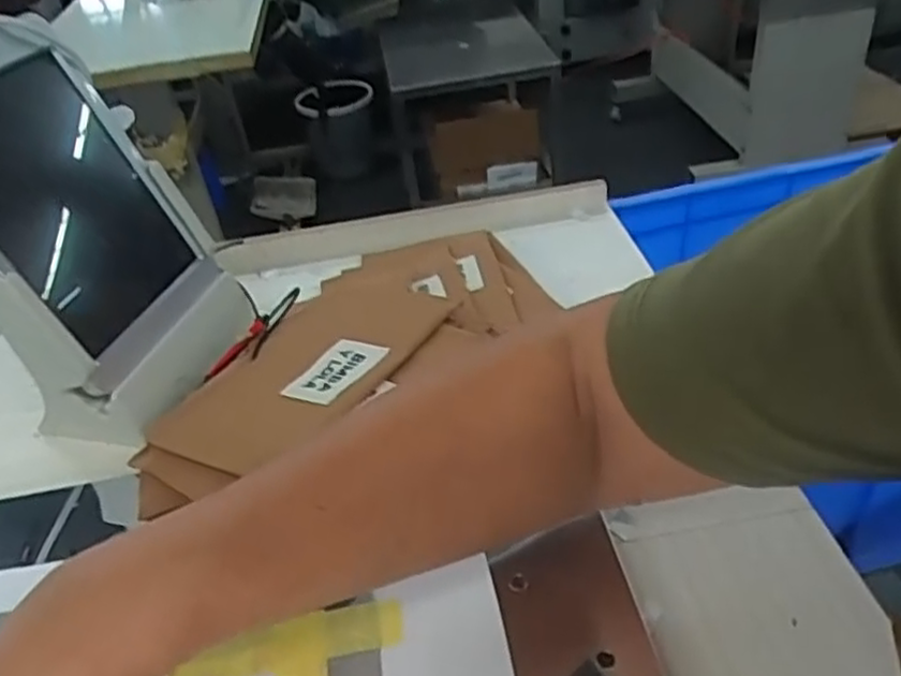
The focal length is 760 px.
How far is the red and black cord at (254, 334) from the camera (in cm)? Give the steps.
Endpoints: (293, 288), (211, 378)
Actual span ~ 8.9 cm
Span in pixels = sqrt((293 - 211)**2 + (378 - 288)**2) = 122 px
Depth = focal length * actual span / span in pixels = 760 * 8.9 / 122 = 55.4 cm
